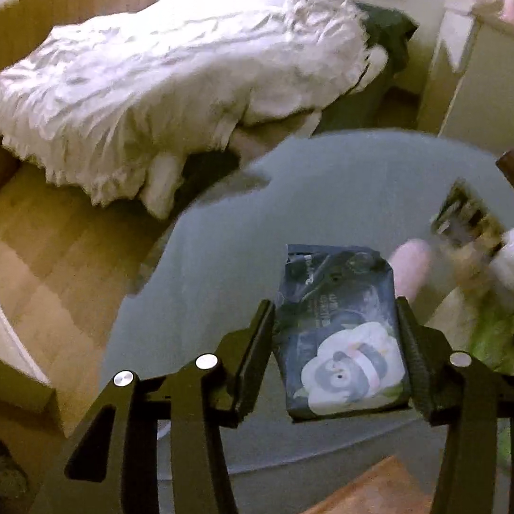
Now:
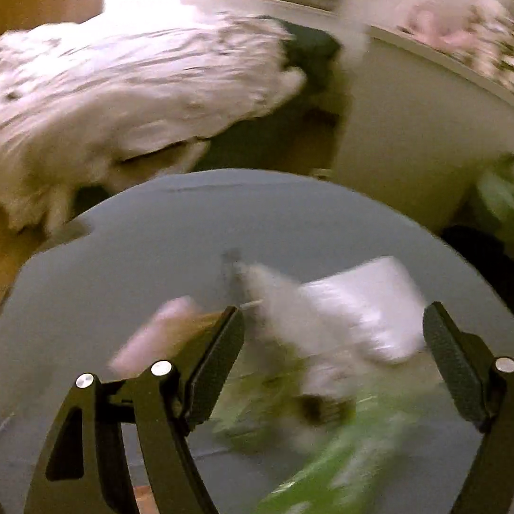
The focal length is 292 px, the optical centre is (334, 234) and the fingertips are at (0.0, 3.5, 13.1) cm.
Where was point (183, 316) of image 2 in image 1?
[423, 258]
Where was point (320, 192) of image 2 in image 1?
[473, 153]
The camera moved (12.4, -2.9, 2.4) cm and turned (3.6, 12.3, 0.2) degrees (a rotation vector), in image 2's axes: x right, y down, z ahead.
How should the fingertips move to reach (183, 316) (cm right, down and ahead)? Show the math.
Match in image 1: (423, 258)
Lens distortion: too large to triangulate
Estimated depth ≈ 17.5 cm
Right of the camera ≈ -10.3 cm
Down from the camera ≈ 5.6 cm
From the fingertips = (right, down, depth) - fingertips = (-10.3, 5.6, 17.5) - (0.0, 3.5, 13.1) = (-10.3, 2.1, 4.4) cm
Would the fingertips close on that exact spot? no
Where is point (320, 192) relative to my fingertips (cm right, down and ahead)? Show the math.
Match in image 1: (473, 153)
Lens distortion: too large to triangulate
Estimated depth ≈ 35.2 cm
Right of the camera = (x - centre x) · depth / focal length = (320 - 334) · 35.2 / 292 = -1.7 cm
Down from the camera = (y - centre y) · depth / focal length = (192 - 234) · 35.2 / 292 = -5.1 cm
From the fingertips = (right, down, depth) - fingertips = (-1.7, -5.1, 35.2) - (0.0, 3.5, 13.1) = (-1.7, -8.6, 22.1) cm
Would the fingertips close on that exact spot? no
